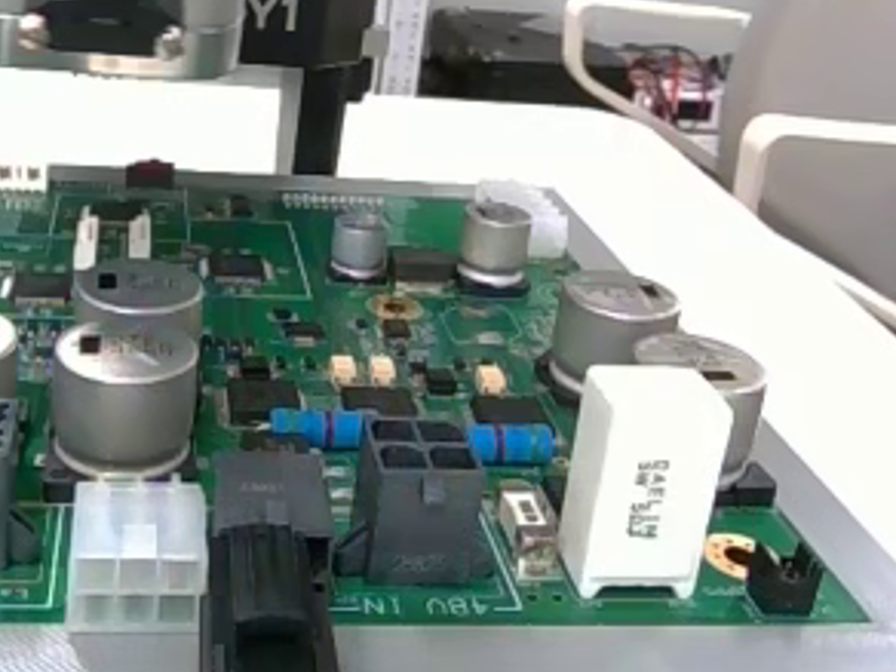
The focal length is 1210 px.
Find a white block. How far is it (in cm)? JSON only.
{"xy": [645, 467], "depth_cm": 14.7}
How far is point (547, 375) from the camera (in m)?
0.20
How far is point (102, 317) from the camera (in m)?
0.17
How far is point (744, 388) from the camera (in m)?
0.17
